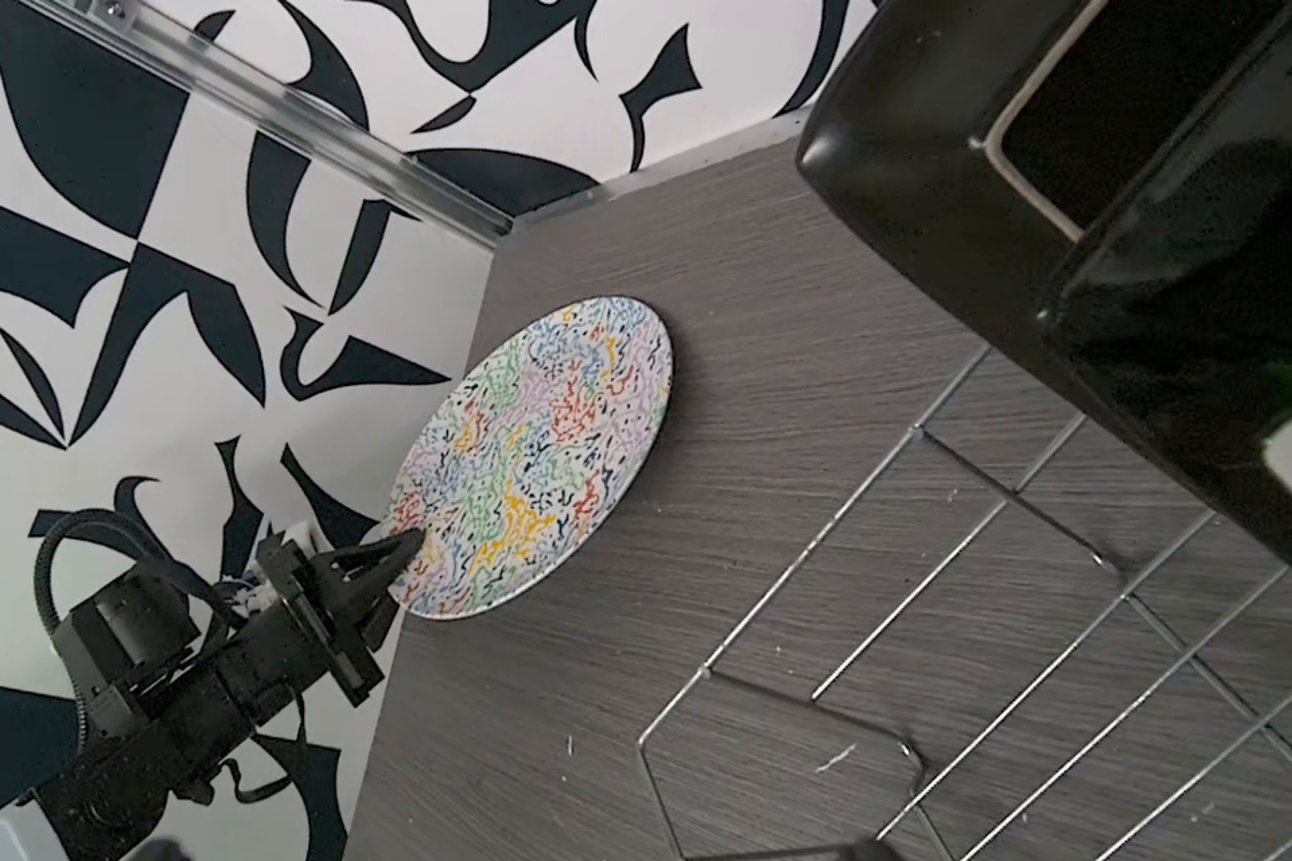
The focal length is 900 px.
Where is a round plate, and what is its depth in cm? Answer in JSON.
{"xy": [524, 460], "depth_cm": 64.3}
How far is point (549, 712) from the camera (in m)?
0.577
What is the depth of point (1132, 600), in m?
0.336
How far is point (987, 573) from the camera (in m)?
0.385
